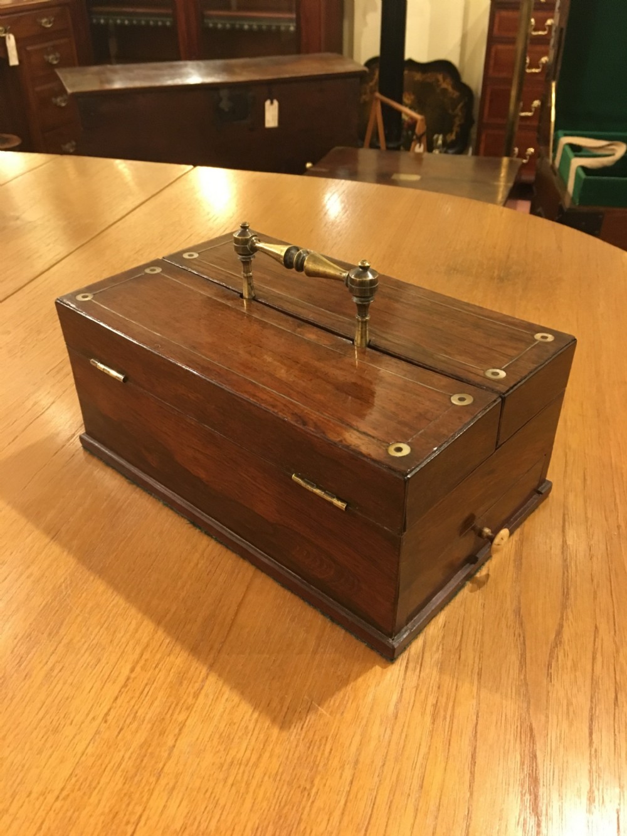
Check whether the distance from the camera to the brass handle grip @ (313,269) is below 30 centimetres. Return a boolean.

false

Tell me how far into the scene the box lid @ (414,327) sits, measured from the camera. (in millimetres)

653 millimetres

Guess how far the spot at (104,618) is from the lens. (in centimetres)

62.6 centimetres

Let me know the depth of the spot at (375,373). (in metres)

0.608 metres

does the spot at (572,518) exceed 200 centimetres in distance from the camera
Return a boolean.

false

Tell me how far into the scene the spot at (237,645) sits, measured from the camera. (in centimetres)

61.0 centimetres

